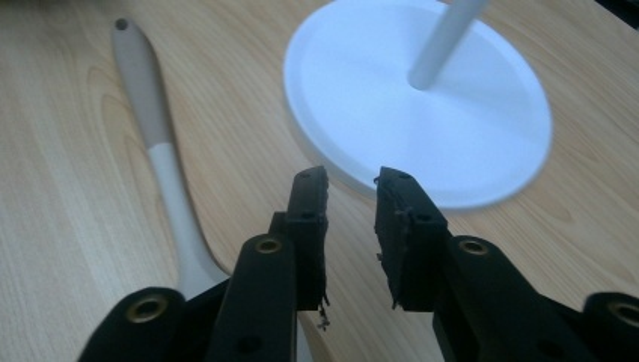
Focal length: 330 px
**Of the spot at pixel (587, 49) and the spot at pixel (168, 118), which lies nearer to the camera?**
spot at pixel (168, 118)

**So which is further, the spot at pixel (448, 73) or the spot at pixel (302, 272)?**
spot at pixel (448, 73)

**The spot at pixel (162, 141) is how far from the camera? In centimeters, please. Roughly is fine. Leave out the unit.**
21

